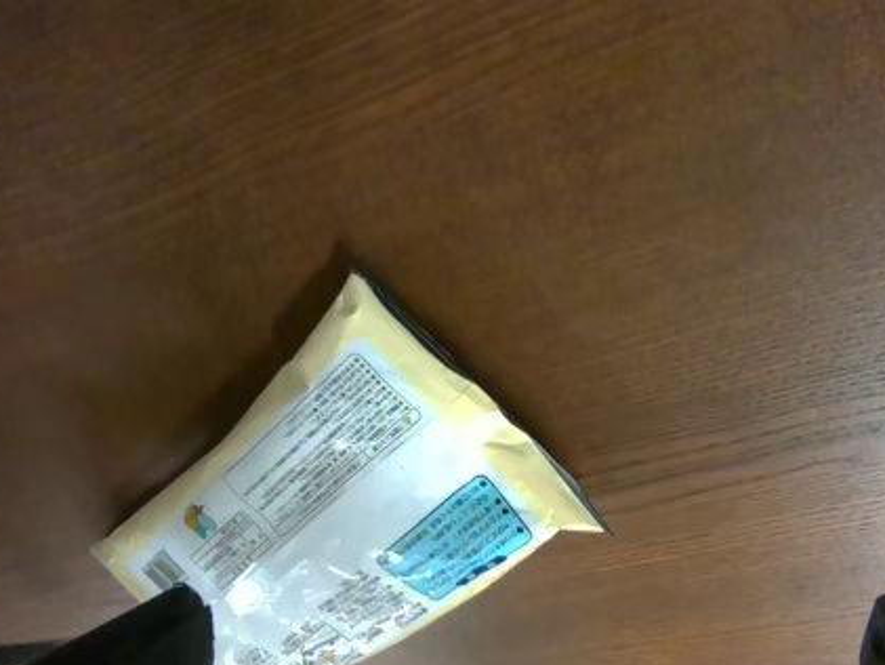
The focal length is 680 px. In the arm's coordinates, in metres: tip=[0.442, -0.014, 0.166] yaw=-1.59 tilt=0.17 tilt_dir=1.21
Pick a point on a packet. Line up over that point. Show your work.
Packet: pixel (375, 495)
Going straight down, the gripper lands at: (610, 305)
Offset right in the picture ≈ -0.087 m
Offset up in the picture ≈ -0.075 m
Picture right, in the arm's axes = (cos(yaw), sin(yaw)) = (cos(-1.59), sin(-1.59)) = (-0.019, -1.000)
Picture up, in the arm's axes = (-sin(yaw), cos(yaw)) = (1.000, -0.019)
Move = offset right × picture right + offset up × picture up = -0.087 × (-0.019, -1.000) + (-0.075) × (1.000, -0.019) = (-0.073, 0.088) m
Target = tip + move = (0.442, -0.014) + (-0.073, 0.088) = (0.369, 0.074) m
Length of the move = √((-0.073)² + 0.088²) = 0.114 m
Lined up before moving (within 0.02 m)? 0.114 ≥ 0.02, so no
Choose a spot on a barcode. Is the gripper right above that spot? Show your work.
Barcode: pixel (165, 571)
Going straight down, the gripper lands at: (610, 305)
Offset right in the picture ≈ -0.191 m
Offset up in the picture ≈ -0.125 m
Picture right, in the arm's axes = (cos(yaw), sin(yaw)) = (cos(-1.59), sin(-1.59)) = (-0.019, -1.000)
Picture up, in the arm's axes = (-sin(yaw), cos(yaw)) = (1.000, -0.019)
Move = offset right × picture right + offset up × picture up = -0.191 × (-0.019, -1.000) + (-0.125) × (1.000, -0.019) = (-0.121, 0.193) m
Target = tip + move = (0.442, -0.014) + (-0.121, 0.193) = (0.321, 0.179) m
Length of the move = √((-0.121)² + 0.193²) = 0.228 m
Lined up (within 0.02 m)? 0.228 ≥ 0.02, so no
